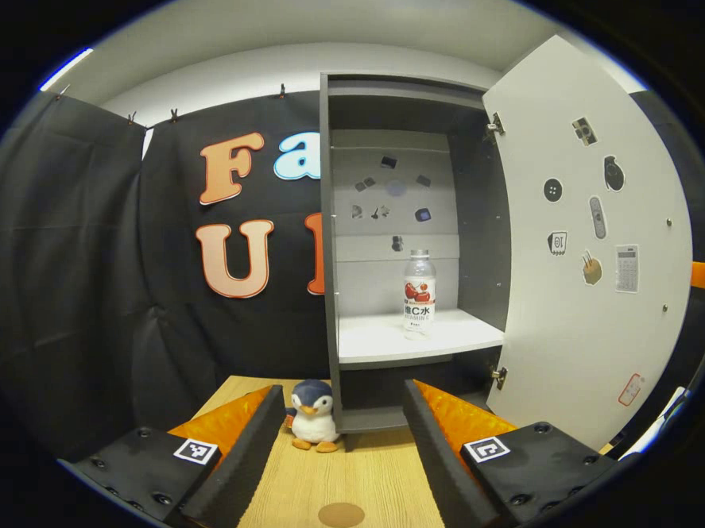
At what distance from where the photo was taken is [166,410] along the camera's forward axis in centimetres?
70.6

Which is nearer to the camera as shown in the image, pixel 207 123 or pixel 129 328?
pixel 129 328

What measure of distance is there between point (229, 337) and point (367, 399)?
64.4cm

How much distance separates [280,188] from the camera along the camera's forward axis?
2.924ft

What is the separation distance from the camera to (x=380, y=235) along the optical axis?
0.723m

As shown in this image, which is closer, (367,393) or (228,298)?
(367,393)

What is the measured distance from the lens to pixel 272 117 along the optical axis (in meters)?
0.885

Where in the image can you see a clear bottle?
(418,293)

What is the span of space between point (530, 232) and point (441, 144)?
50.5 centimetres

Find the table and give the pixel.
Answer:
(383, 491)

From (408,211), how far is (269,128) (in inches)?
28.05

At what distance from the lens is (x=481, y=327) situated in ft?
1.749

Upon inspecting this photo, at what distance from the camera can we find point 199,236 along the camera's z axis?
2.816ft

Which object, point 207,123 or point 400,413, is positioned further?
point 207,123

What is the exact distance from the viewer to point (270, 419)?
4.21 inches

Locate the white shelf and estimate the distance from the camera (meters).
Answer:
(383, 344), 0.484 meters

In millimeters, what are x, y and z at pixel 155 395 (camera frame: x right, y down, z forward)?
(-823, 621, 686)

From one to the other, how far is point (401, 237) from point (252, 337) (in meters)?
0.704

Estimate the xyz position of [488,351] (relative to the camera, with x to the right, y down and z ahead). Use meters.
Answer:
(0.321, 0.228, 0.502)

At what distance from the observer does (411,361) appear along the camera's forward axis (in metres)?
0.700

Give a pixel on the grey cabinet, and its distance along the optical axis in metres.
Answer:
[331, 245], 0.413 metres

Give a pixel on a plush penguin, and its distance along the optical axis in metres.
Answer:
[312,416], 0.498 metres

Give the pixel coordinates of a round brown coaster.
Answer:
(341, 514)
